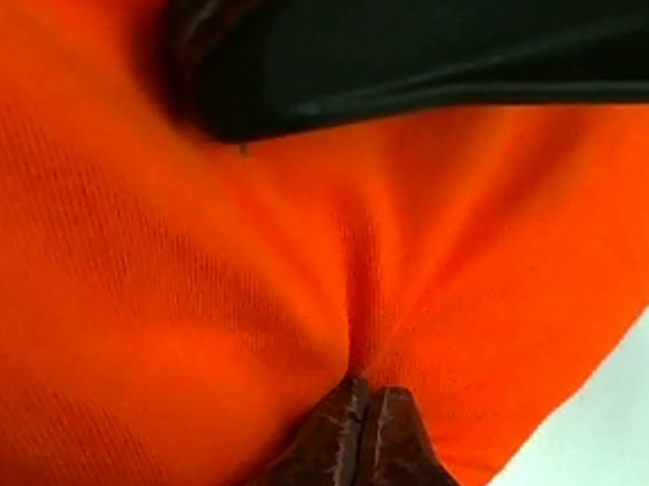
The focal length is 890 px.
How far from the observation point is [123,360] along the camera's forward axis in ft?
0.35

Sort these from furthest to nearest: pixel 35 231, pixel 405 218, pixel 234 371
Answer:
pixel 405 218, pixel 234 371, pixel 35 231

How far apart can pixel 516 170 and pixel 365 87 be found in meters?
0.06

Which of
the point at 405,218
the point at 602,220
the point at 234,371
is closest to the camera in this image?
the point at 234,371

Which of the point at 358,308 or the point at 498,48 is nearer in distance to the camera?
the point at 498,48

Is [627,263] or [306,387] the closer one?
[306,387]

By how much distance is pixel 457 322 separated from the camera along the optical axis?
0.15 meters

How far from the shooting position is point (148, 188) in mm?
103

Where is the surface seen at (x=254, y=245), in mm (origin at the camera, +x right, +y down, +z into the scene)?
(-9, 0, 117)

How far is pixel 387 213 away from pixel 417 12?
0.05 m

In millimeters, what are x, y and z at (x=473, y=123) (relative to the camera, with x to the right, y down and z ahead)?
(25, -20, 147)

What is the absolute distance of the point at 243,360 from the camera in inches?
4.76

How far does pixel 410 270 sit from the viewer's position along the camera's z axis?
14.5 cm

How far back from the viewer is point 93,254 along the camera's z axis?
10.1 cm

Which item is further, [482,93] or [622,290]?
[622,290]

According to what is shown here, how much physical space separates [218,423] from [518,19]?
63 millimetres

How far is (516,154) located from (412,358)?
0.04 m

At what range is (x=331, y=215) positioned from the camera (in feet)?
0.43

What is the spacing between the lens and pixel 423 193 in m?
0.14

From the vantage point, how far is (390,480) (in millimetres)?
98

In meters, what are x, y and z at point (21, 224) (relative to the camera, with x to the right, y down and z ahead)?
(-0.031, -0.002, 0.095)

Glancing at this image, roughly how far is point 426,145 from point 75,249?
62 mm

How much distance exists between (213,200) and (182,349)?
19mm
